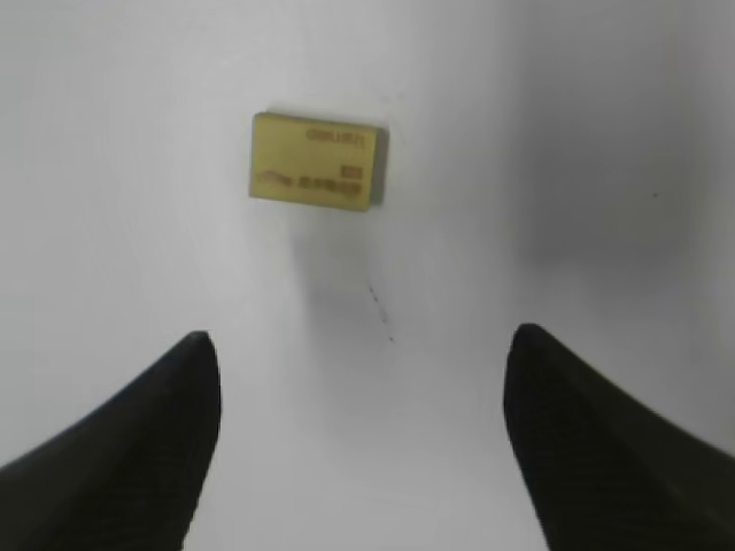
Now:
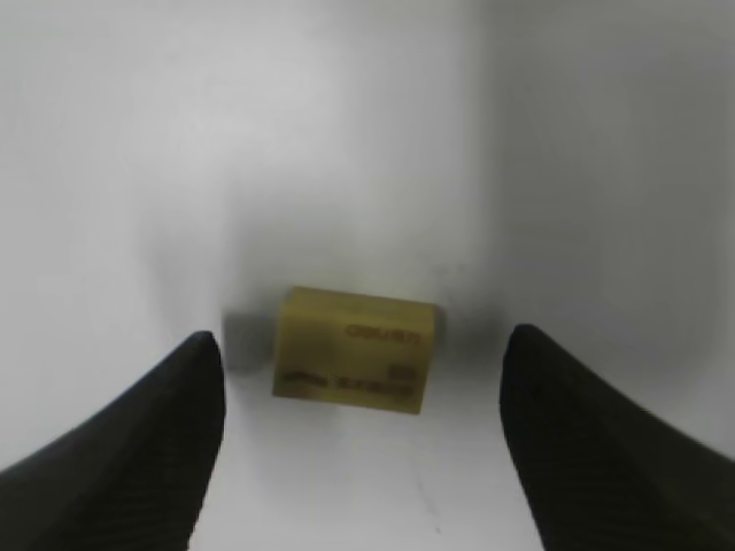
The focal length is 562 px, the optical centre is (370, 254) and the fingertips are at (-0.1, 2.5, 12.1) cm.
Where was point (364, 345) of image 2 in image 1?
[320, 146]
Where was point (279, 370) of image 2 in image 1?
[253, 172]
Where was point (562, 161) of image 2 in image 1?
out of view
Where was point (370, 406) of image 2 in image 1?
[327, 203]
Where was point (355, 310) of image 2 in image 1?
[313, 121]
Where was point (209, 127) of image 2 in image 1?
out of view
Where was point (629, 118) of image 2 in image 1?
out of view
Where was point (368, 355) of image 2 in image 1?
[323, 156]
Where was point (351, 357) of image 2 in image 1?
[311, 157]
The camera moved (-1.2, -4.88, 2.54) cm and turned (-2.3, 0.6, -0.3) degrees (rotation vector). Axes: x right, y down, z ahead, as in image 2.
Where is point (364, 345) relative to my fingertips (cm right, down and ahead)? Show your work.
Same point in image 1: (320, 146)
Lens distortion: small
Corrected for the turn = (320, 146) rotated by (2.3, -0.6, 0.3) degrees = (314, 122)
Shift in y = 122 - 345 = -223 px
Pixels from centre = 122 - 254 = -132 px
Depth = (focal length × move down - pixels from centre × move ahead) / shift = (562 × (-4.88) - (-132) × 2.54) / (-223) = (-2742.56 - (-335.28)) / (-223) = -2407.28 / (-223) = 10.8 cm
Right of the camera = (x - centre x) × depth / focal length = (364 - 370) × 10.8 / 562 = -0.1 cm
Down from the camera = (y - centre y) × depth / focal length = (345 - 254) × 10.8 / 562 = 1.7 cm
From the fingertips = (right, down, depth) - fingertips = (-0.1, 1.7, 10.8) - (-0.1, 2.5, 12.1) = (0.0, -0.8, -1.3) cm
Would closing now pinch that exact spot? maybe
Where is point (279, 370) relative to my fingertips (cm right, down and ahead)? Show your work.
Same point in image 1: (253, 172)
Lens distortion: small
Corrected for the turn = (253, 172) rotated by (2.3, -0.6, 0.3) degrees = (247, 148)
Shift in y = 148 - 370 = -222 px
Pixels from centre = 148 - 254 = -106 px
Depth = (focal length × move down - pixels from centre × move ahead) / shift = (562 × (-4.88) - (-106) × 2.54) / (-222) = (-2742.56 - (-269.24)) / (-222) = -2473.32 / (-222) = 11.1 cm
Right of the camera = (x - centre x) × depth / focal length = (279 - 370) × 11.1 / 562 = -1.8 cm
Down from the camera = (y - centre y) × depth / focal length = (370 - 254) × 11.1 / 562 = 2.3 cm
From the fingertips = (right, down, depth) - fingertips = (-1.8, 2.3, 11.1) - (-0.1, 2.5, 12.1) = (-1.7, -0.2, -1.0) cm
Would closing now pinch that exact spot? yes
